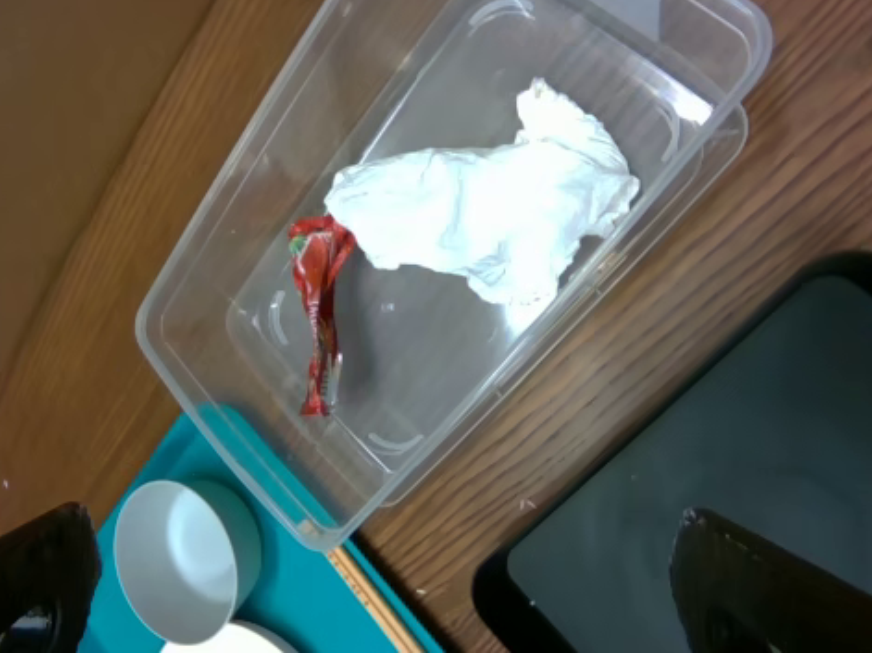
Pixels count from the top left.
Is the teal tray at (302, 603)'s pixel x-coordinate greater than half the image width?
no
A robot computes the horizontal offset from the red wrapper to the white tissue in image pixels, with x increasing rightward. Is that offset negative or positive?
positive
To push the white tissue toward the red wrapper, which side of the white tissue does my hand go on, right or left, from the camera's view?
right
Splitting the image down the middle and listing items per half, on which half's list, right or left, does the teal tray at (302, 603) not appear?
right
